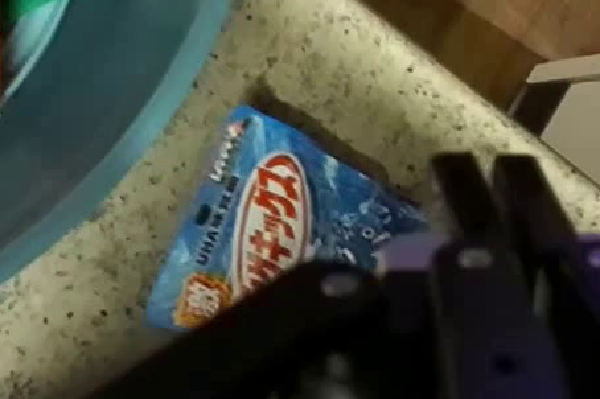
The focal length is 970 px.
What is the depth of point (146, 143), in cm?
25.5
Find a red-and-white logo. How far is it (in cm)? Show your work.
Pixel: (271, 230)
Endpoints: (238, 220), (308, 229)
Size in pixels = sqrt((308 - 238)^2 + (229 - 220)^2) = 71 px
Real size ≈ 2.7 cm
Distance = focal length * real size / size in pixels = 970 * 2.7 / 71 = 36.9 cm
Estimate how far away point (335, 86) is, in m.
0.39
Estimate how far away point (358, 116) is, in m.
0.39
